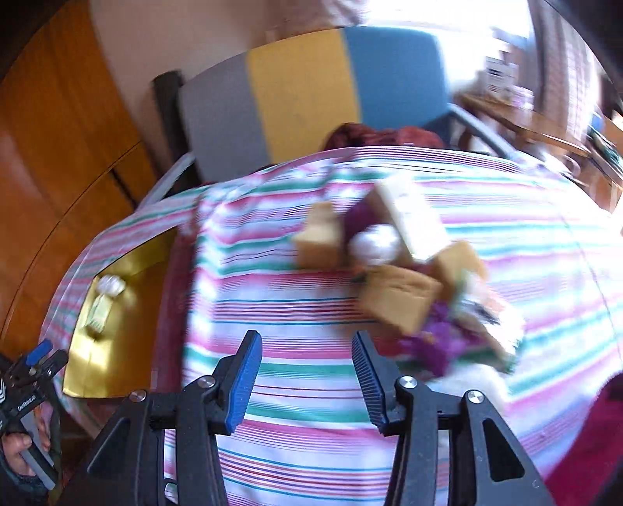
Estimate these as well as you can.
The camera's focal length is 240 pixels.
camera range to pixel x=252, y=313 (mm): 274
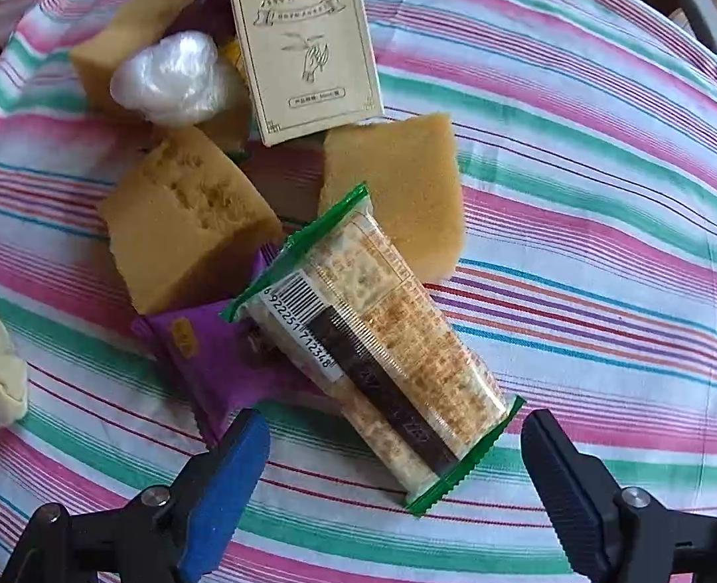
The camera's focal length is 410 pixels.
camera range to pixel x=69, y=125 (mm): 191
